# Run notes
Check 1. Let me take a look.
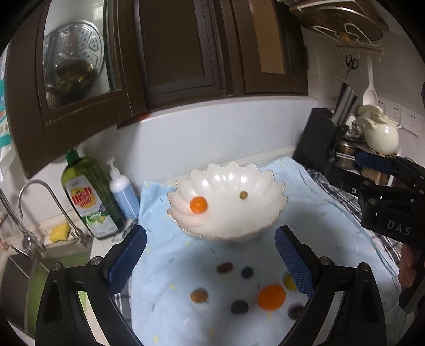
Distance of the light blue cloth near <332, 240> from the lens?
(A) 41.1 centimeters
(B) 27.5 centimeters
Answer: (B)
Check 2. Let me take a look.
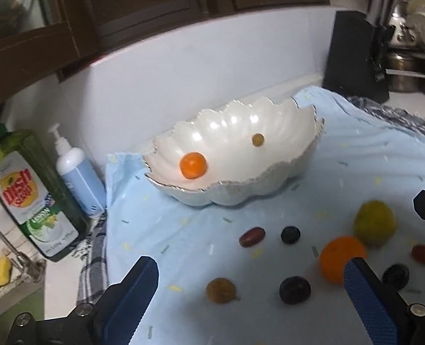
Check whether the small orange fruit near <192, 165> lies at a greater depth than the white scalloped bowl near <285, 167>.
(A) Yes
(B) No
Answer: (A)
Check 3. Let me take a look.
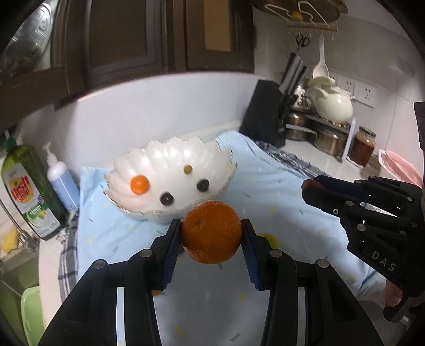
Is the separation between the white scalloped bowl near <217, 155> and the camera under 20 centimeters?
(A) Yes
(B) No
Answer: (B)
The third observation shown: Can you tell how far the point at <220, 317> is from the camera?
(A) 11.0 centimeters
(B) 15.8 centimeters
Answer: (B)
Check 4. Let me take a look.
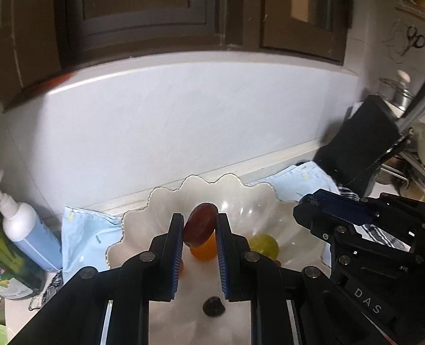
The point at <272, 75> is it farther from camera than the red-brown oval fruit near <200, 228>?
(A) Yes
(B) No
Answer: (A)
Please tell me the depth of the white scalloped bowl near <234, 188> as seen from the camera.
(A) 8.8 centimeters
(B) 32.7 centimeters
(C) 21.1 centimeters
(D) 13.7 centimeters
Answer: (B)
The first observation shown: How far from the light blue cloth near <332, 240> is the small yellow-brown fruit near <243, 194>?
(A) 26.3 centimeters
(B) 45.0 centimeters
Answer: (A)
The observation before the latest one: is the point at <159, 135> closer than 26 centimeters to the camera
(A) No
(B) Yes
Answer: (A)
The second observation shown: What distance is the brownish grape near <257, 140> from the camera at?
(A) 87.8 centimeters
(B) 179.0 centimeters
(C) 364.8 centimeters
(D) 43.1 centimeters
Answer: (D)
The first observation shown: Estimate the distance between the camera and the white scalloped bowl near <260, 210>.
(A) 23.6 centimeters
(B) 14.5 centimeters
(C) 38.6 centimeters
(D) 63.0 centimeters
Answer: (C)
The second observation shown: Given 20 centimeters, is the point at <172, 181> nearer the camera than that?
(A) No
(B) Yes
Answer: (A)
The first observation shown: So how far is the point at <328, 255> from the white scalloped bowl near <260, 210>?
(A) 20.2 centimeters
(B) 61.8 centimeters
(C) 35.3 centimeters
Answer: (A)
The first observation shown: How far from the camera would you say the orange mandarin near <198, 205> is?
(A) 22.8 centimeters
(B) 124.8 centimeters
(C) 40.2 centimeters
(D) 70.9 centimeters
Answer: (C)
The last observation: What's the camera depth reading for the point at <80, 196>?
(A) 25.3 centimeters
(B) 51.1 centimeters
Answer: (A)
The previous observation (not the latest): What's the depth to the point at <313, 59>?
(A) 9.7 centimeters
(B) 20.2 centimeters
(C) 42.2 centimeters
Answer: (C)
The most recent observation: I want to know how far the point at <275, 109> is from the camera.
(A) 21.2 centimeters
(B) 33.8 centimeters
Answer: (B)
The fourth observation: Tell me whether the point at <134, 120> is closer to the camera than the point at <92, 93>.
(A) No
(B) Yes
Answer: (A)
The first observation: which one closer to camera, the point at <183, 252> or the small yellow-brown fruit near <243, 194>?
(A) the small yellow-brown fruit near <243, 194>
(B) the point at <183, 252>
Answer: (B)
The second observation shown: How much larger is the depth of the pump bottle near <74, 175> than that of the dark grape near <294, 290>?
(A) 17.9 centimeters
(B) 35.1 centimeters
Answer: (A)
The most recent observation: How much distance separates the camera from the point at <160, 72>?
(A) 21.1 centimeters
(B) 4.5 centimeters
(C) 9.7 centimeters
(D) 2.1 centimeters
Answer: (A)
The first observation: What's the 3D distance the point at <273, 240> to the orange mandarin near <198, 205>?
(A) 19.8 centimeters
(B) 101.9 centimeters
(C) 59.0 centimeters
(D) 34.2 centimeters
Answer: (A)
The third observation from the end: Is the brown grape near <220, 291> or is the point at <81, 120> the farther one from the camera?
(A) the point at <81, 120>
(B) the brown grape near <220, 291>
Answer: (A)
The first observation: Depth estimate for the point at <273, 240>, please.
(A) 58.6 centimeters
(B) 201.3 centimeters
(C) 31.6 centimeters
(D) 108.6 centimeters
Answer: (C)
